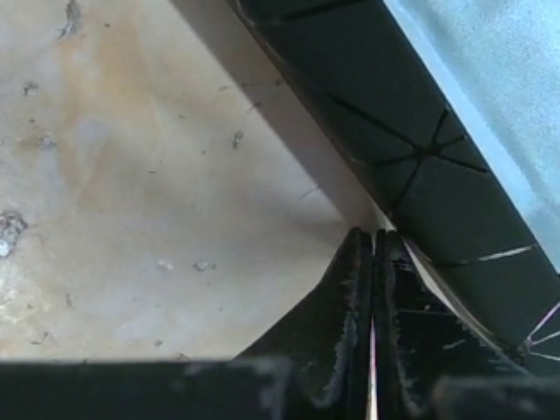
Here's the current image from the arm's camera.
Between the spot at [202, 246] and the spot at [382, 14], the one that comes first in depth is the spot at [382, 14].
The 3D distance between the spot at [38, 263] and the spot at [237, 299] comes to 4.1 cm.
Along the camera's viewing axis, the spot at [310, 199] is 14.6 cm out.
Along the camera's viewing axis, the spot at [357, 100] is 11.0 cm out.
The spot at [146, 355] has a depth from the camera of 15.3 cm.
